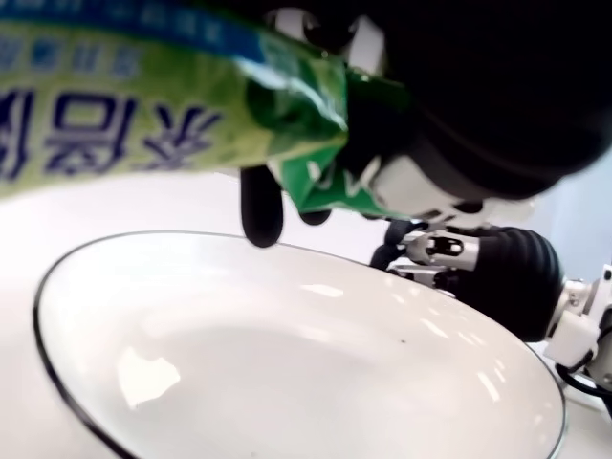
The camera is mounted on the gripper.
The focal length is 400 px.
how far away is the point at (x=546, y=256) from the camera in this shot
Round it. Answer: Estimated at 19 cm.
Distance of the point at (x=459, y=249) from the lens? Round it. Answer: The point at (x=459, y=249) sits about 20 cm away.
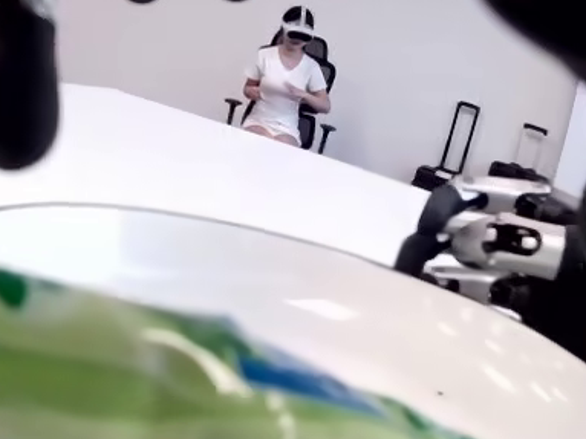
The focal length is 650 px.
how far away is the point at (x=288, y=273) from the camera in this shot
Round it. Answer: Estimated at 20 cm.
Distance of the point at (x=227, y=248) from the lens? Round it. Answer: The point at (x=227, y=248) sits about 20 cm away.
